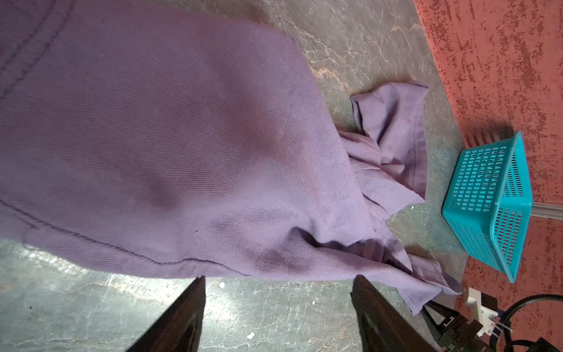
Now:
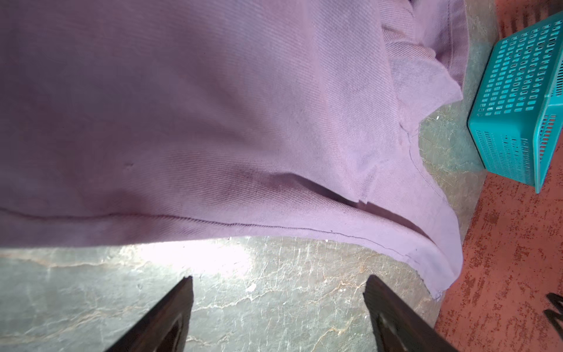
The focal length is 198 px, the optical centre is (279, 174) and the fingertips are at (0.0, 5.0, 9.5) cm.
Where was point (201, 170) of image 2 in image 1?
[235, 240]
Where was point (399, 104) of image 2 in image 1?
[372, 205]
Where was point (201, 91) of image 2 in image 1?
[244, 194]
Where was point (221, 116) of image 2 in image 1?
[252, 208]
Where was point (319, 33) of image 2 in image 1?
[316, 168]
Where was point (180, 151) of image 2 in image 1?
[225, 225]
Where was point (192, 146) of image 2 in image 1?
[232, 224]
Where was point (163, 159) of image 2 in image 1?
[215, 228]
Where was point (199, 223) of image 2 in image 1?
[228, 269]
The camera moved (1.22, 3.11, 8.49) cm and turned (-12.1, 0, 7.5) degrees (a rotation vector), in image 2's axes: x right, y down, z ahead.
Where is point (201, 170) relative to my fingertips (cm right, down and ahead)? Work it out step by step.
In image 1: (235, 240)
Lens distortion: small
Corrected for the turn = (235, 240) rotated by (12.1, 0, -7.5) degrees = (243, 201)
Shift in x = 243 - 201 = 42 px
Pixels from centre = 243 - 279 = -36 px
Depth = (focal length * move right - pixels from centre * move ahead) / shift = (198 * 1.22 - (-36) * 8.49) / 42 = (241.56 - (-305.64)) / 42 = 547.2 / 42 = 13.0 cm
Right of the camera = (x - centre x) * depth / focal length = (201 - 279) * 13.0 / 198 = -5.1 cm
Down from the camera = (y - centre y) * depth / focal length = (170 - 174) * 13.0 / 198 = -0.3 cm
From the fingertips = (right, down, depth) - fingertips = (-5.1, -0.3, 13.0) - (0.0, 5.0, 9.5) = (-5.1, -5.3, 3.5) cm
Between the fingers? no
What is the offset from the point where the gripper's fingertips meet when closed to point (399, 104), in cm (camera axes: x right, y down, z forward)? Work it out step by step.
In image 1: (372, 205)
Lens distortion: small, but non-square pixels can throw off triangulation
Depth by eye ~ 20.1 cm
Right of the camera ~ 12.2 cm
Down from the camera ~ -6.7 cm
From the fingertips = (right, down, depth) - fingertips = (12.2, -6.7, 20.1) - (0.0, 5.0, 9.5) = (12.2, -11.7, 10.6) cm
Between the fingers? no
